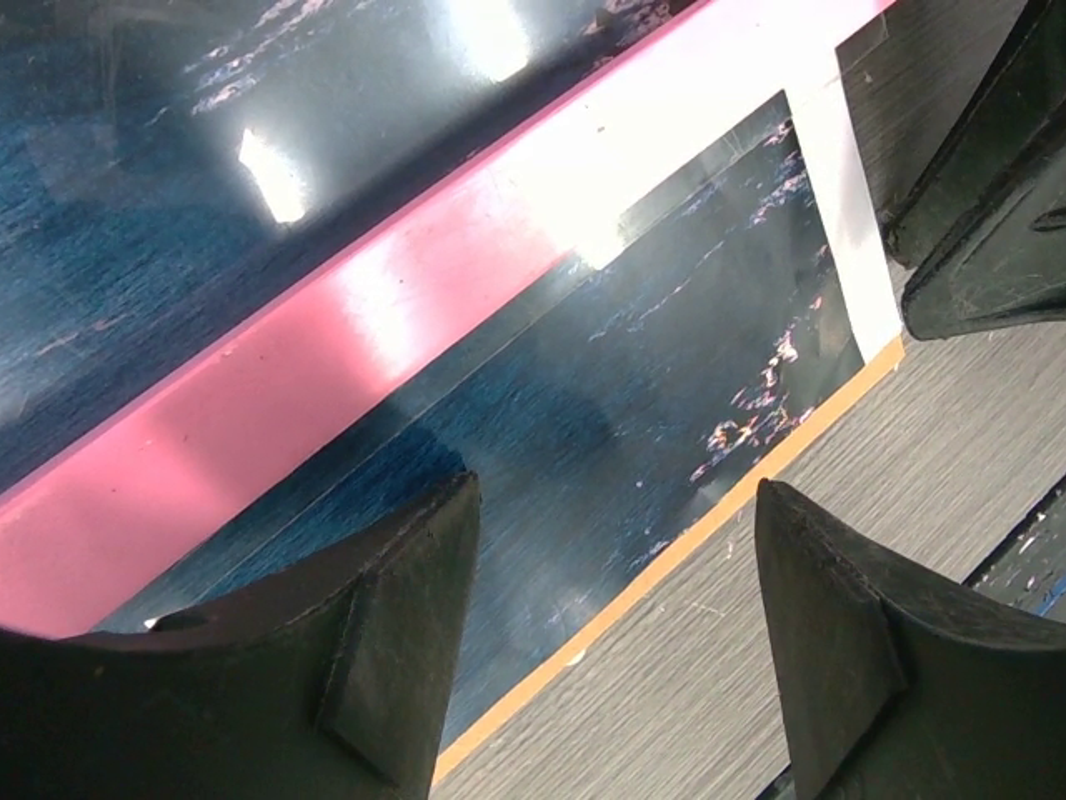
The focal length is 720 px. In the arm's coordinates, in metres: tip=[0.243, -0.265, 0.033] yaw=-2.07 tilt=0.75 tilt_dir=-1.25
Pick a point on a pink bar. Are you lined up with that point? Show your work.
Pink bar: at (89, 529)
Going straight down, the gripper lands at: (573, 461)
Gap right in the picture ~ -0.086 m
Gap up in the picture ~ 0.020 m (measured in the arm's xy plane; from this camera angle, the point appears below the landing spot)
Picture right, in the arm's axes = (cos(yaw), sin(yaw)) = (cos(-2.07), sin(-2.07)) = (-0.479, -0.878)
Picture up, in the arm's axes = (-sin(yaw), cos(yaw)) = (0.878, -0.479)
Move = gap right * picture right + gap up * picture up = -0.086 * (-0.479, -0.878) + 0.020 * (0.878, -0.479) = (0.059, 0.066) m
Goal = tip + move = (0.243, -0.265) + (0.059, 0.066) = (0.302, -0.199) m
Distance to move = sqrt(0.059**2 + 0.066**2) = 0.089 m
Lined up (within 0.02 m)? 0.089 >= 0.02, so no
